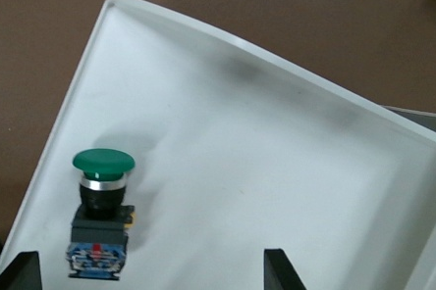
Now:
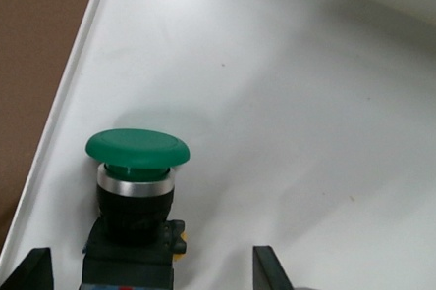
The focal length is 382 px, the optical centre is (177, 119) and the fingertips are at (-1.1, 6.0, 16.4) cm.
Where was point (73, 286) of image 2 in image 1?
[65, 244]
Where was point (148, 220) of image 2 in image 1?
[110, 204]
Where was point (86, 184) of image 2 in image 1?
[74, 179]
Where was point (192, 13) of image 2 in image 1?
[147, 71]
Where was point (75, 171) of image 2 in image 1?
[67, 170]
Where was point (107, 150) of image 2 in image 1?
[84, 163]
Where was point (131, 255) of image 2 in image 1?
[100, 225]
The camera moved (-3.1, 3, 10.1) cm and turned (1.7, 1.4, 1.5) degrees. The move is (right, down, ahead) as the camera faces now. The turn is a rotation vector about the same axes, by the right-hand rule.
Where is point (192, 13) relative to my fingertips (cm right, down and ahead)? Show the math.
In image 1: (147, 71)
Lens distortion: small
Without the rotation = (147, 71) rotated by (-1.7, -1.4, -1.5) degrees = (137, 83)
Parallax in y = 83 - 13 = 70 px
Pixels from centre = 83 - 119 = -36 px
Depth = (focal length · move down - pixels from centre · move ahead) / parallax = (382 · 3 - (-36) · 10.1) / 70 = (1146 - (-363.6)) / 70 = 1509.6 / 70 = 21.6 cm
Right of the camera = (x - centre x) · depth / focal length = (192 - 177) · 21.6 / 382 = 0.8 cm
Down from the camera = (y - centre y) · depth / focal length = (13 - 119) · 21.6 / 382 = -6.0 cm
Offset = (right, down, depth) - fingertips = (0.8, -6.0, 21.6) - (-1.1, 6.0, 16.4) = (1.9, -12.0, 5.2) cm
Would the fingertips close on that exact spot? no
